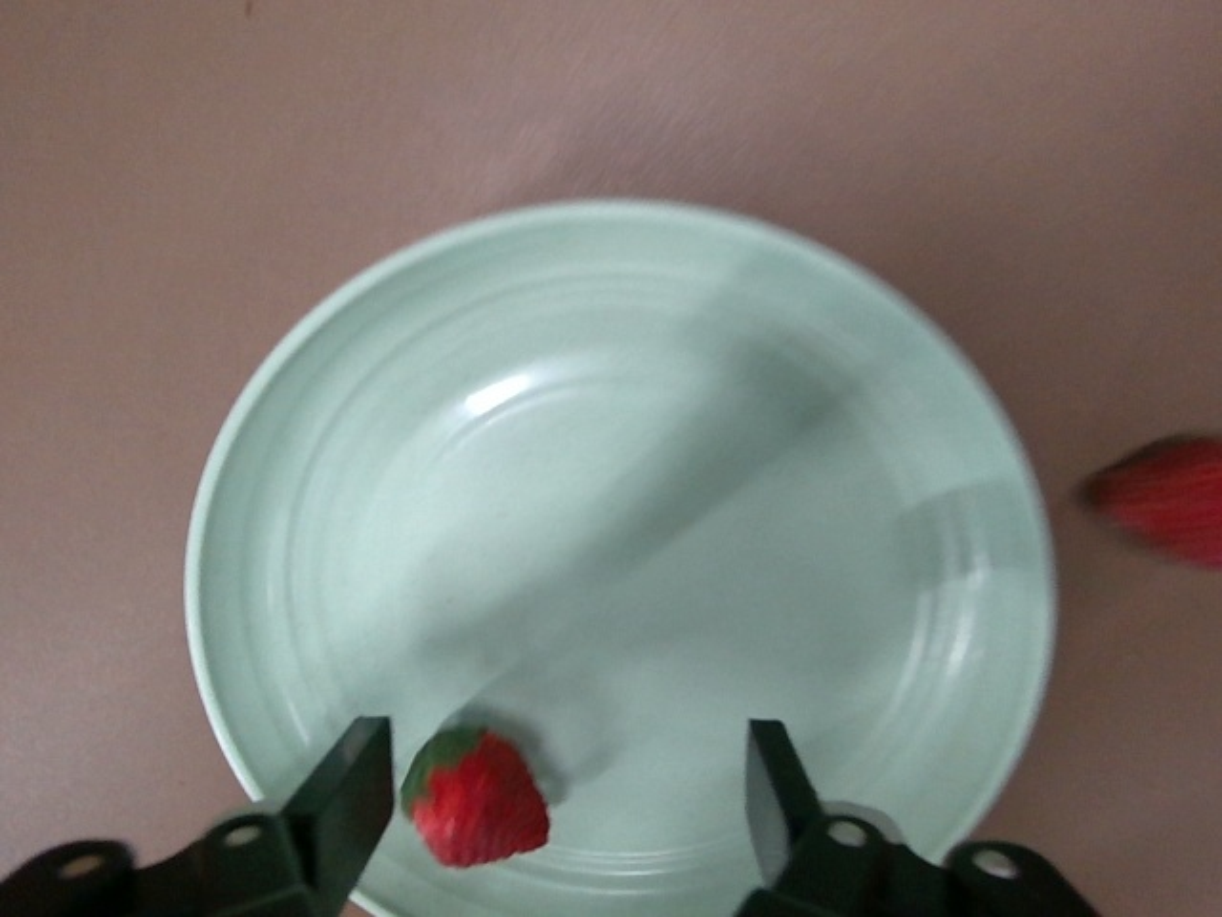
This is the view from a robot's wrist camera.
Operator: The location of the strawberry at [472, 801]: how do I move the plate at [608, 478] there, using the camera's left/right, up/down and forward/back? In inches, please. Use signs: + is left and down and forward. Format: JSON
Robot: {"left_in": 1.3, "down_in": 3.2, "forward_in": 0.1}
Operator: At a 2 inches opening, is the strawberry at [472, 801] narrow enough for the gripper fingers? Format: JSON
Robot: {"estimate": true}
